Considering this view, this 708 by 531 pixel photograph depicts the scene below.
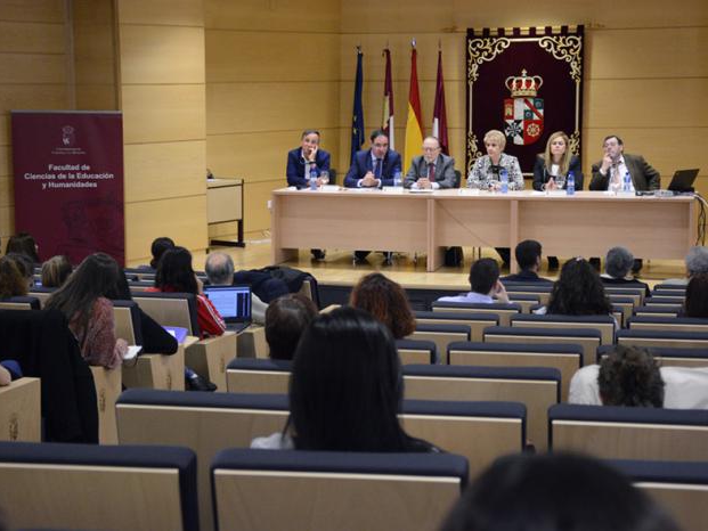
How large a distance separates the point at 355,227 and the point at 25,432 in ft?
22.2

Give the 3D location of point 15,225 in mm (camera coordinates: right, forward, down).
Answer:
(-3133, 10421, -374)

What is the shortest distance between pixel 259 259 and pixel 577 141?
4.36 meters

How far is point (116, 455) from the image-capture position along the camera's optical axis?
6.66ft

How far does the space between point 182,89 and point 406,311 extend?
7.53 meters

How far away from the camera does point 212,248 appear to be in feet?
40.2

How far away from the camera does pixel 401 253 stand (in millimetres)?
11490

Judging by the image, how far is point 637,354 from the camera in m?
3.11

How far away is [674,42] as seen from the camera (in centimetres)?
1314

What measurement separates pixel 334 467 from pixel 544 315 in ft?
12.4

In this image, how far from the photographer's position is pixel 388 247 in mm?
10514

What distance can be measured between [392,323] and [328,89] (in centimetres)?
988

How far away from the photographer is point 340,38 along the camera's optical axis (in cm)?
1407

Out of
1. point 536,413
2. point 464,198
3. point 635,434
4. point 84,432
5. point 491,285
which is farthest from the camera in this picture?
point 464,198

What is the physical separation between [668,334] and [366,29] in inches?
384

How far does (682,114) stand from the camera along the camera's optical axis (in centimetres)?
1326

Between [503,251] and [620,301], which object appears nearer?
[620,301]

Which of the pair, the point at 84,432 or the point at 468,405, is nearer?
the point at 468,405

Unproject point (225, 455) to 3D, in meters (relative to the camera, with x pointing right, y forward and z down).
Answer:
(-0.22, 1.96, 0.33)

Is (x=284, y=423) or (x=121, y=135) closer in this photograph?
(x=284, y=423)

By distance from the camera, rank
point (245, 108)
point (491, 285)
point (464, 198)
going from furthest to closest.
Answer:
1. point (245, 108)
2. point (464, 198)
3. point (491, 285)

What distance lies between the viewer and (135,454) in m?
2.03

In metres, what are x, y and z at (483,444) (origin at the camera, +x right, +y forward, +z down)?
(0.29, 2.53, 0.40)
